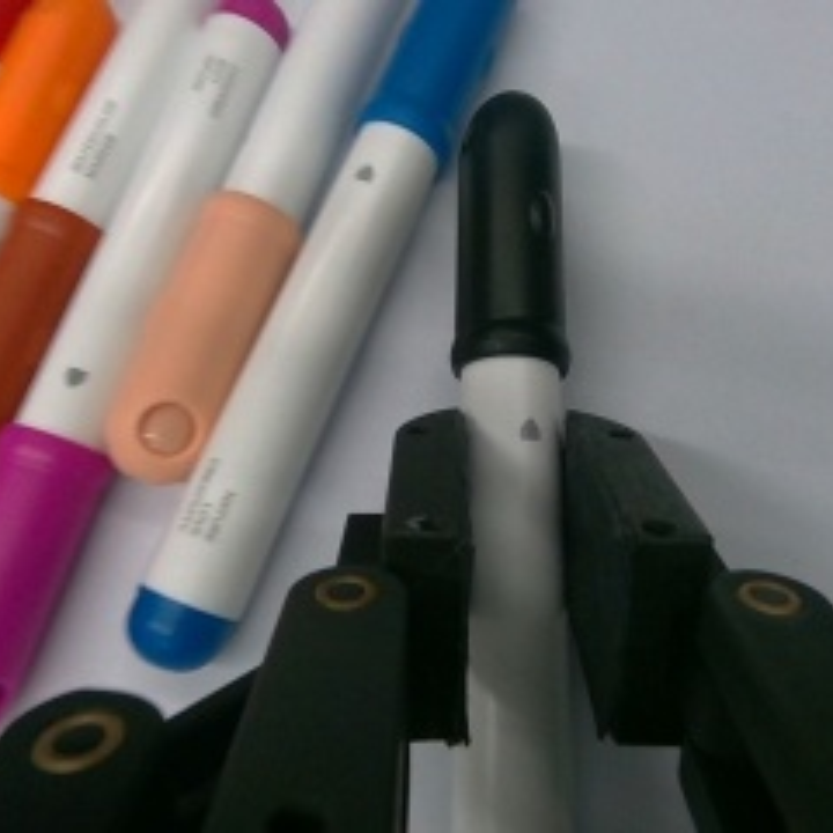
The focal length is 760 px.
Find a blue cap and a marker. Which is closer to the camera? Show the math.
Blue cap: at (435, 74), depth ≈ 13.3 cm
Marker: at (209, 560), depth ≈ 11.0 cm
Depths: 11.0 < 13.3
Closer: marker
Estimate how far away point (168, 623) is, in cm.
10.9
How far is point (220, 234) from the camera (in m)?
0.125
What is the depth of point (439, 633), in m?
0.074
